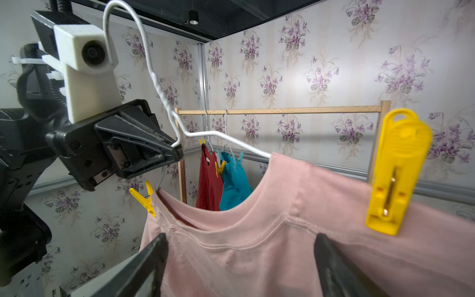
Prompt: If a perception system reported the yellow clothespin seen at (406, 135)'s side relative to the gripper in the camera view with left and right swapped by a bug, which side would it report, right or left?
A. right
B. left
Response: B

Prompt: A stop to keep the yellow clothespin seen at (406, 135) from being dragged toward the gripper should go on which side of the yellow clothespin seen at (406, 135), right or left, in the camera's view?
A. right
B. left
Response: B

